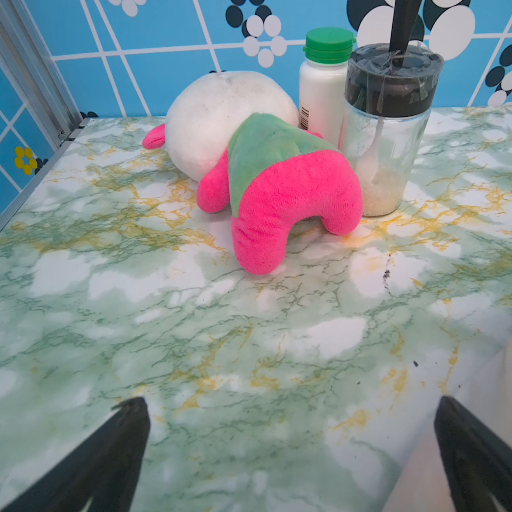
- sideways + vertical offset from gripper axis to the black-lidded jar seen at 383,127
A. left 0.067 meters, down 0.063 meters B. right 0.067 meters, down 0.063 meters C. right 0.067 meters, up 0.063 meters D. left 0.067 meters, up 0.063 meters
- C
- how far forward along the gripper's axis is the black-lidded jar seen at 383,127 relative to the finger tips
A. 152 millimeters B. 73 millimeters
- A
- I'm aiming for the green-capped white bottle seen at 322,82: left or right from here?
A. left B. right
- B
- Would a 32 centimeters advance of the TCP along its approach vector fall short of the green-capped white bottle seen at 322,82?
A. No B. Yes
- A
